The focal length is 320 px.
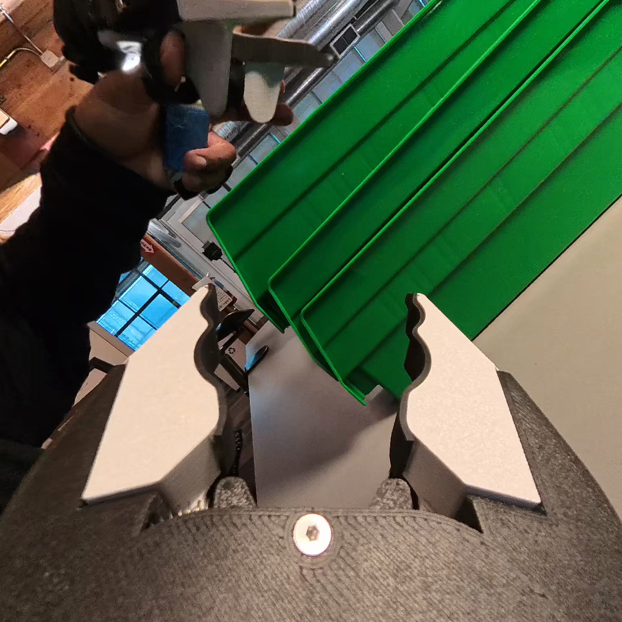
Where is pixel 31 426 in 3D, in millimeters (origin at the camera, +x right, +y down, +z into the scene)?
(-287, 119, 324)

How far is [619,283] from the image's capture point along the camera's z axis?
0.535 feet

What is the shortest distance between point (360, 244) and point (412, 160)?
0.169 ft

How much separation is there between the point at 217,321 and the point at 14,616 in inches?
3.54

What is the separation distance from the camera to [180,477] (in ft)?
0.20

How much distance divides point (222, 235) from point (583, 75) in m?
0.21

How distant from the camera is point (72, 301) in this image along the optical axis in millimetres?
341

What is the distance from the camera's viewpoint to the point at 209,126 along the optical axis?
0.881 ft

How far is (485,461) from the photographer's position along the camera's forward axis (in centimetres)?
6.5

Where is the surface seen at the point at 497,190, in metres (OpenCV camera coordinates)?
(0.106, -0.068, 0.180)

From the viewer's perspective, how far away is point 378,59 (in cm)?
16.1

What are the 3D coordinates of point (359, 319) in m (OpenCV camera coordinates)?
(0.029, 0.005, 0.187)

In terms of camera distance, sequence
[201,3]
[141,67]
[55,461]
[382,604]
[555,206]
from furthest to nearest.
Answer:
[141,67]
[555,206]
[201,3]
[55,461]
[382,604]

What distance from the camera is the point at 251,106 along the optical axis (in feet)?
0.93

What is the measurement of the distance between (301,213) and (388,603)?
0.15 meters

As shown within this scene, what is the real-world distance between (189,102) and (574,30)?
22.9cm

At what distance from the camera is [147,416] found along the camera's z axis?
73mm

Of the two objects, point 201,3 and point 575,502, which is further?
point 201,3

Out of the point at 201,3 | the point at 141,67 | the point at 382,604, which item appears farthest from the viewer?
the point at 141,67

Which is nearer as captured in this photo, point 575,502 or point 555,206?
point 575,502

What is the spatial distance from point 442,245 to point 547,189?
0.231 feet

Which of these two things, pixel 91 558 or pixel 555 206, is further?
pixel 555 206

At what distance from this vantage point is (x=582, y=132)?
0.18 m
